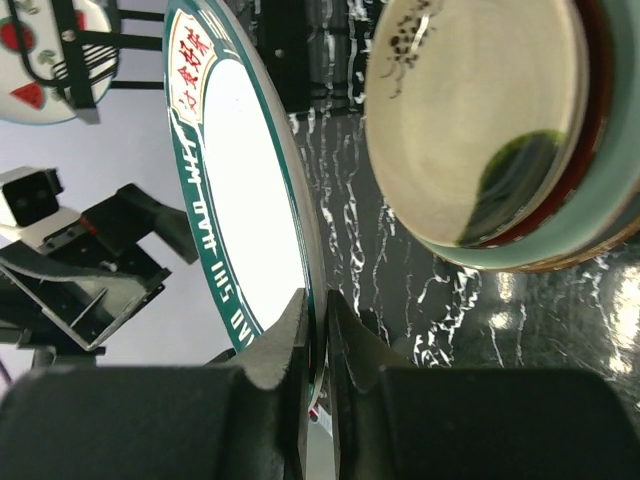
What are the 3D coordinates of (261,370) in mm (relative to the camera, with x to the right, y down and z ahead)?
(-12, 23, 72)

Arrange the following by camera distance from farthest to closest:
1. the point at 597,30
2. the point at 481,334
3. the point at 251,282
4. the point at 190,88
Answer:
1. the point at 481,334
2. the point at 251,282
3. the point at 190,88
4. the point at 597,30

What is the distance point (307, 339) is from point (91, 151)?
29.25 inches

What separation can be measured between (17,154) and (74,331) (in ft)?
1.72

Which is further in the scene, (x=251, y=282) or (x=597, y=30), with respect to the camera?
(x=251, y=282)

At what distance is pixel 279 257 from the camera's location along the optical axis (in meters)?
0.20

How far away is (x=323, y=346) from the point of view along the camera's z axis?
0.12 meters

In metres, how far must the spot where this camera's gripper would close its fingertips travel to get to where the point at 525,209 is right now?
0.10

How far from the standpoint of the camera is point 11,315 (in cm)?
35.5

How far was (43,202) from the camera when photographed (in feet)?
1.12

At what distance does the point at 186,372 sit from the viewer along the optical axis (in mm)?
33

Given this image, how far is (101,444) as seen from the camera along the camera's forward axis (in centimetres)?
3.0

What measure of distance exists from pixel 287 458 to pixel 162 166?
0.78 meters

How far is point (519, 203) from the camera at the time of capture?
0.585 feet

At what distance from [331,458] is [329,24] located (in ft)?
1.97

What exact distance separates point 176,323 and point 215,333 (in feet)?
0.30

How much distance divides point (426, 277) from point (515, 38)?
214 millimetres

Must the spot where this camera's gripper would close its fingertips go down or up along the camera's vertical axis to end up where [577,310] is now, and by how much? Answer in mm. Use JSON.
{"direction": "down", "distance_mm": 20}

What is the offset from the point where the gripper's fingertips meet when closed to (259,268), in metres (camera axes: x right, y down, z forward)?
(-0.035, -0.005, 0.076)

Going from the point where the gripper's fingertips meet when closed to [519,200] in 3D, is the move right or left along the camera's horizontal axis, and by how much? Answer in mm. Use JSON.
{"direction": "right", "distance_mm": 91}

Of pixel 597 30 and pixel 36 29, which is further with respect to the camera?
pixel 36 29

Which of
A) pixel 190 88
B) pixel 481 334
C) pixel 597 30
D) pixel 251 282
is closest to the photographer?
pixel 597 30

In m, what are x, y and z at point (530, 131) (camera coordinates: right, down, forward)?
(0.092, -0.050, 0.174)

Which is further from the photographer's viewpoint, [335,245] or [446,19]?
[335,245]

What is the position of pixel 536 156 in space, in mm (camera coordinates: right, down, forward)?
(93, -38, 170)

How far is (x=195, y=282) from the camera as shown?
84.2 centimetres

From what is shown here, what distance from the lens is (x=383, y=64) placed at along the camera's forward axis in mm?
257
